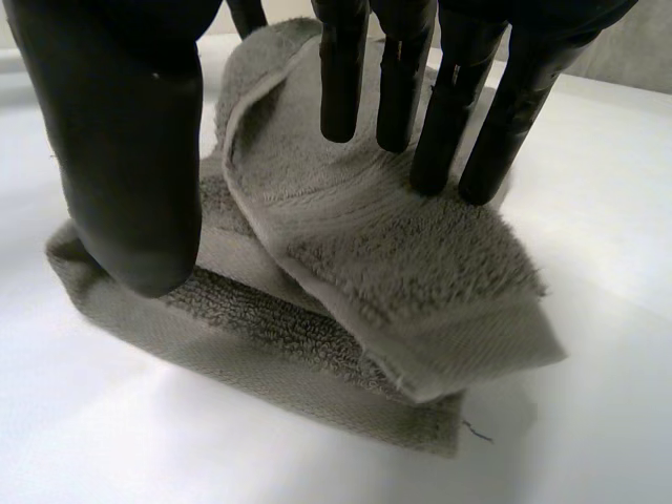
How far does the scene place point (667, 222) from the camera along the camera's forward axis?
0.245 metres

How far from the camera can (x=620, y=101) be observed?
1.634ft

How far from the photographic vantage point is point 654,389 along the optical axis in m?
0.143

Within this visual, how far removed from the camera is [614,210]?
254 millimetres

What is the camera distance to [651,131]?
0.398 m

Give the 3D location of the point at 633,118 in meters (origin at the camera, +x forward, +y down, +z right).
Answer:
(0.435, -0.139, 0.320)

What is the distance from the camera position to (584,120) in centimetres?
41.6

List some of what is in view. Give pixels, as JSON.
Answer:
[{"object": "towel", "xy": [368, 264]}]

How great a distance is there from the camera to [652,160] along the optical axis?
333 mm

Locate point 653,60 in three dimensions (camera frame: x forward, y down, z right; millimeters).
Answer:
(552, -253, 432)

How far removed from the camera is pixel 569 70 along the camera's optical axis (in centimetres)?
62.3
